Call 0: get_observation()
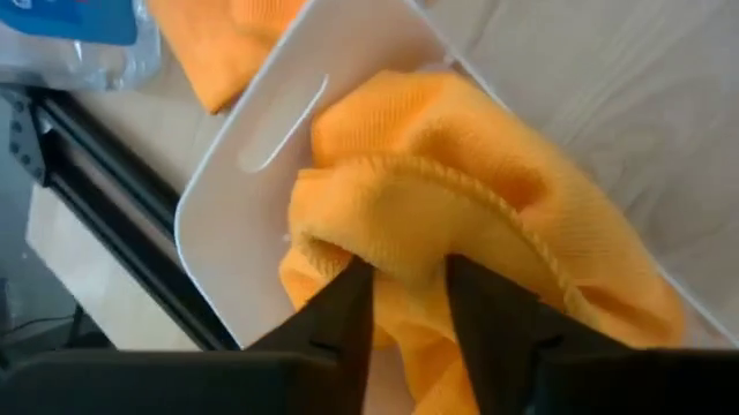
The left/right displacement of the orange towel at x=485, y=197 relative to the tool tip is 20 millimeters right.
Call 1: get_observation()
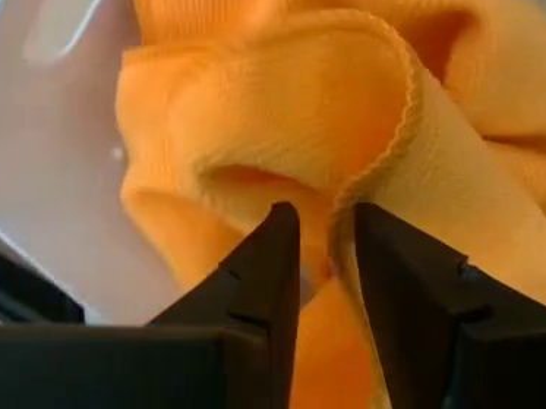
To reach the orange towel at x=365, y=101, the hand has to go right.
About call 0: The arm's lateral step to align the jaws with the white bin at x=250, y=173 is 67 millimeters left.
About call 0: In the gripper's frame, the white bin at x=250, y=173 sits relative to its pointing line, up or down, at 13 millimeters up.
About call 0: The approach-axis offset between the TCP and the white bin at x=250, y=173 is 70 millimeters.
